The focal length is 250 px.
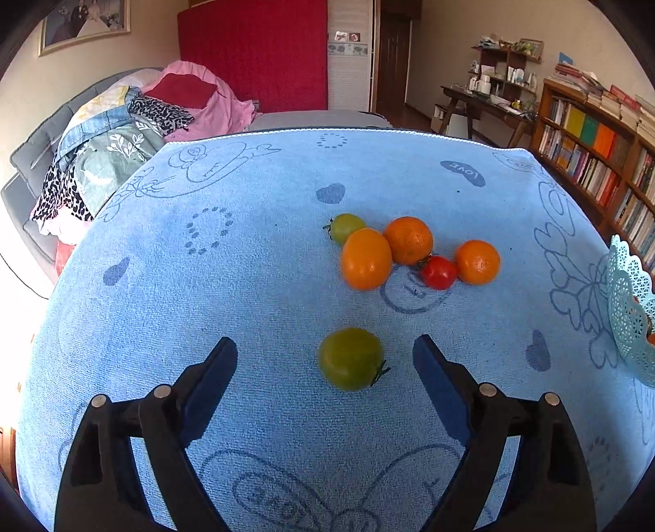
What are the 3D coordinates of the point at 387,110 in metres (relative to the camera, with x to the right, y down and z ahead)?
(1.058, -2.732, 3.592)

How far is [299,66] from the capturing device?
6.875 feet

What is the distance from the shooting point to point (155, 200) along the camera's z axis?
251 mm

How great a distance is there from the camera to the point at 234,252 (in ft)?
0.65

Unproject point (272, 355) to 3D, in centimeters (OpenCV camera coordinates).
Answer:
(-3.2, 5.2, 14.6)

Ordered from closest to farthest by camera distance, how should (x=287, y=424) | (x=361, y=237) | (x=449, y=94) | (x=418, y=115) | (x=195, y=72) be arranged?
(x=287, y=424), (x=361, y=237), (x=195, y=72), (x=449, y=94), (x=418, y=115)

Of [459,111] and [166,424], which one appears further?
[459,111]

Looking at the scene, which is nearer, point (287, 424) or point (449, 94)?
point (287, 424)

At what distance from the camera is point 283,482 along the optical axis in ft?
0.32

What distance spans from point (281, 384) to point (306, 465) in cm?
5.1

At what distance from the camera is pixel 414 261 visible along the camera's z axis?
7.16 inches

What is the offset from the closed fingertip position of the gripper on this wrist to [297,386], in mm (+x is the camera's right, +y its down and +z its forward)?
(-16, 32, 4)

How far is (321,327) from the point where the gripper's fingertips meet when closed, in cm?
3.0

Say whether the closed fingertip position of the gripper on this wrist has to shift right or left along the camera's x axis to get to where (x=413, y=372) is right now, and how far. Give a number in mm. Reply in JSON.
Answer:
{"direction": "right", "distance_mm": 55}

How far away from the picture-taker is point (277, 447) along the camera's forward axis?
11.0cm

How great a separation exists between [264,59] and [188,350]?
3.06 meters

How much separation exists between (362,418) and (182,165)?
0.38m

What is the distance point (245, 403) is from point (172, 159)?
0.39 meters

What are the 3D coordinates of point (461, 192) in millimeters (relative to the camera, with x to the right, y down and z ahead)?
(169, -96, 269)

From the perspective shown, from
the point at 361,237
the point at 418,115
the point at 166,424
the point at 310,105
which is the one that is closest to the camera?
the point at 166,424

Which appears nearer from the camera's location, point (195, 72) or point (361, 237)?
point (361, 237)

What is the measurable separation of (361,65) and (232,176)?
127.91 inches

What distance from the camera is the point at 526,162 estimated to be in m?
0.36

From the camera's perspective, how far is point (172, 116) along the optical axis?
2.757ft

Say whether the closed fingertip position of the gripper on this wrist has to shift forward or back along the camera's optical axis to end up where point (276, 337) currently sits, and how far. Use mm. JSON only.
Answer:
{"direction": "forward", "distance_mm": 23}

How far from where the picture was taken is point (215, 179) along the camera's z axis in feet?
0.89

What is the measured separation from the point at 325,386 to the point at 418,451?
0.228 feet
